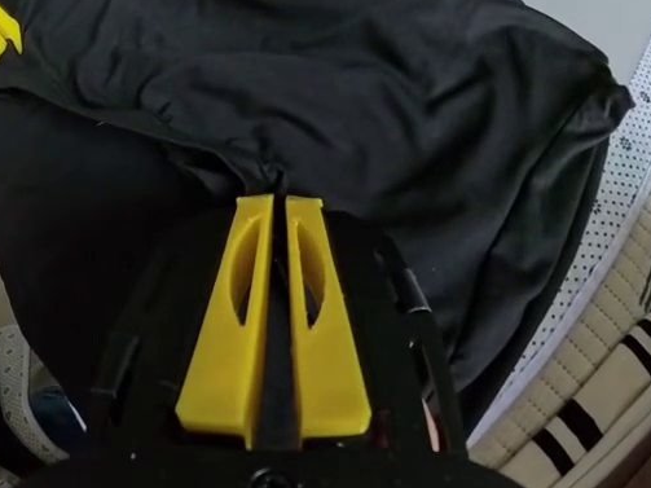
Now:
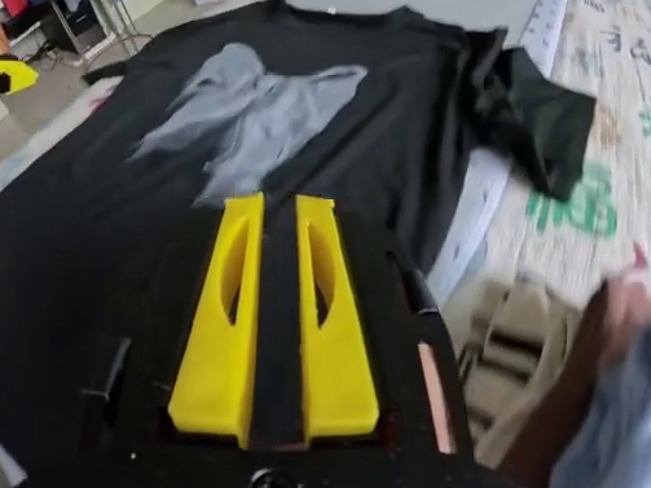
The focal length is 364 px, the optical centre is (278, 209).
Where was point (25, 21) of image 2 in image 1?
out of view
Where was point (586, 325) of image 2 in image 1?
out of view
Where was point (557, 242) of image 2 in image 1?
out of view
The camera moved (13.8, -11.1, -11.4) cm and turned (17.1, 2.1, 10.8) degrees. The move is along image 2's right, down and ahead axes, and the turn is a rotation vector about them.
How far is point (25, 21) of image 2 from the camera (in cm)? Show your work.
In image 1: out of view, so can't triangulate
Estimated depth ≈ 249.3 cm
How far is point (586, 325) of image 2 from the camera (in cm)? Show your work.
In image 1: out of view, so can't triangulate
Estimated depth ≈ 26.4 cm
